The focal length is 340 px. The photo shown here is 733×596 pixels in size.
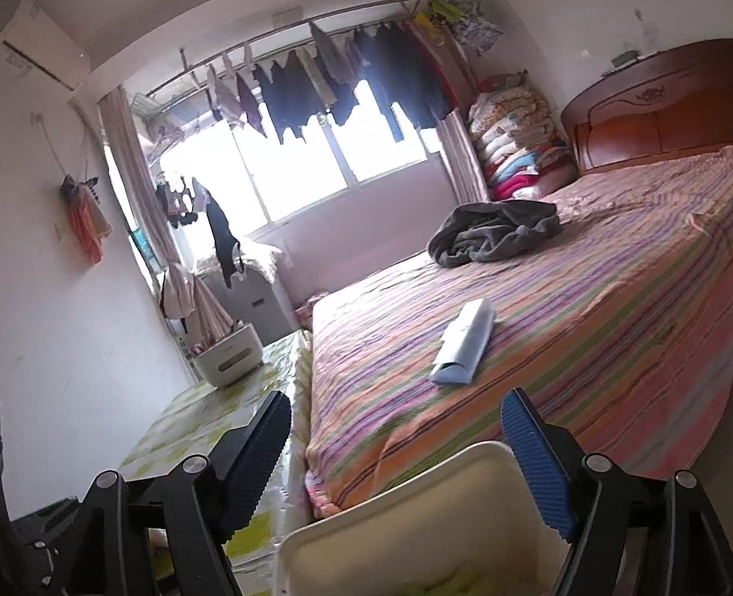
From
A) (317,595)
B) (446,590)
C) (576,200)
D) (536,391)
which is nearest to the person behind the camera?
(317,595)

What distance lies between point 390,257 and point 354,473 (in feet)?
8.56

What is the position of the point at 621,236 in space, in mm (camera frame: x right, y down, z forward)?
(525, -136, 547)

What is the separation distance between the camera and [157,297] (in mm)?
1637

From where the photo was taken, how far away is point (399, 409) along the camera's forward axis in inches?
14.22

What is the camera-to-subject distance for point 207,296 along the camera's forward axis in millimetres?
1830

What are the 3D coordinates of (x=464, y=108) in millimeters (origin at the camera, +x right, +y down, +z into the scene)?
(824, -1673, 2533)

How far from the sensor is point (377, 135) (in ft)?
9.10

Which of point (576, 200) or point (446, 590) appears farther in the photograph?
point (576, 200)

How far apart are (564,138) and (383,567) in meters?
2.75

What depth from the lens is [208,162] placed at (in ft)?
8.37

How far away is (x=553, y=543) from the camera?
171 mm

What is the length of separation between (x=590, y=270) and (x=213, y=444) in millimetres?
720

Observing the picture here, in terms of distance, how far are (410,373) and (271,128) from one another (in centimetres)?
254.7

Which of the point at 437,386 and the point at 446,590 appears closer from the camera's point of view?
the point at 446,590

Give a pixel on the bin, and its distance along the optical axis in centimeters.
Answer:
(371, 506), 23.2 centimeters

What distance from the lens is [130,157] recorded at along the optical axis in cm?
154.8

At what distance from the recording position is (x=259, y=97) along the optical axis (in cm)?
213.4
